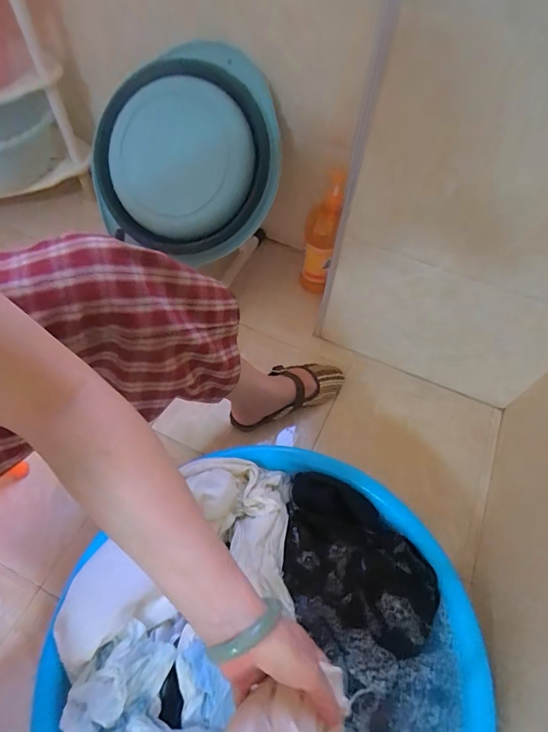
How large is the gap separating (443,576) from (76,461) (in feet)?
1.557

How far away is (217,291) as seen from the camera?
0.557m

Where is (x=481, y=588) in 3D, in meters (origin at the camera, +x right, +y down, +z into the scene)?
(0.325, 0.347, 0.645)

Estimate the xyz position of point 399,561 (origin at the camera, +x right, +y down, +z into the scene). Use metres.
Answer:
(0.164, 0.255, 0.537)

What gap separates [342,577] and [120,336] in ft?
1.318

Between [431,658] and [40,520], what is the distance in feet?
2.004

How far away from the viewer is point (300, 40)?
25.80 inches

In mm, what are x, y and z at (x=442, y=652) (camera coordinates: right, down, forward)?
(198, 338, 486)

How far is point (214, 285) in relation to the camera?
550 mm

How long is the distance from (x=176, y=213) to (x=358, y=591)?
705mm

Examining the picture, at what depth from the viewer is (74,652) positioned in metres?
0.432

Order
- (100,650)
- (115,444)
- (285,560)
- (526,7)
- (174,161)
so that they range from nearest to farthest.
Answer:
(115,444) → (526,7) → (100,650) → (285,560) → (174,161)

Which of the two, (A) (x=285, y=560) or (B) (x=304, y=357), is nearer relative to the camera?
(A) (x=285, y=560)

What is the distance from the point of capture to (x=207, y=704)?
445 mm

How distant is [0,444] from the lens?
0.444 m

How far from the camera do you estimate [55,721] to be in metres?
0.422

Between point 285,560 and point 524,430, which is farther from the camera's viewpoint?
point 524,430

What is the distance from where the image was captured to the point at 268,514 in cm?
53.0

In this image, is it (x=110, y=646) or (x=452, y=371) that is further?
(x=452, y=371)

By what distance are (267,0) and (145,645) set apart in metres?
0.972

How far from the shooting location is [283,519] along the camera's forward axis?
0.554 meters

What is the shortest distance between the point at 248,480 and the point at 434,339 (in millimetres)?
440

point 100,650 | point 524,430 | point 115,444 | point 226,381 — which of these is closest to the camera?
point 115,444
